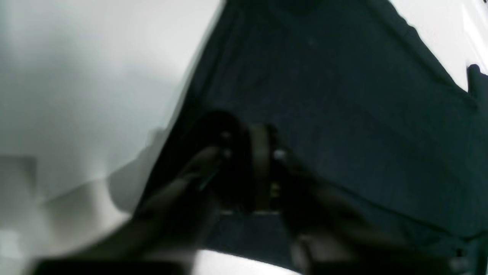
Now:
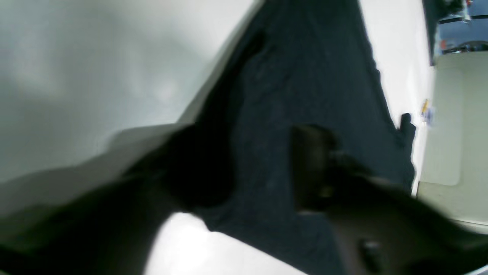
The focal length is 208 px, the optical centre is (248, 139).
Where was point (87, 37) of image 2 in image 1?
[59, 145]
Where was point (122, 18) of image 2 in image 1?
[77, 125]
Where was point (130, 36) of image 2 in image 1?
[86, 133]
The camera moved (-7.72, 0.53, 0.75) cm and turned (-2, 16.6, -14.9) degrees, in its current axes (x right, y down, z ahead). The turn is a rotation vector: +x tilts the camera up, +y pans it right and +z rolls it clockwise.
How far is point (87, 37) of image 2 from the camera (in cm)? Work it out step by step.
In image 1: (59, 145)
Lens distortion: small
Corrected for the turn = (59, 145) rotated by (2, -16.6, 14.9) degrees = (-88, 59)
Disparity in x = -88 - 87 = -175 px
Pixels from centre = -88 - 248 = -336 px
Depth = (focal length * move right - pixels from centre * move ahead) / disparity = (208 * (-7.72) - (-336) * 0.75) / (-175) = (-1605.76 - (-252)) / (-175) = -1353.76 / (-175) = 7.7 cm
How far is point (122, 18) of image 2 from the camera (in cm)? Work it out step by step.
In image 1: (77, 125)
Lens distortion: small
Corrected for the turn = (77, 125) rotated by (2, -16.6, 14.9) degrees = (-46, 41)
Disparity in x = -46 - 122 = -168 px
Pixels from centre = -46 - 248 = -294 px
Depth = (focal length * move right - pixels from centre * move ahead) / disparity = (208 * (-7.72) - (-294) * 0.75) / (-168) = (-1605.76 - (-220.5)) / (-168) = -1385.26 / (-168) = 8.2 cm
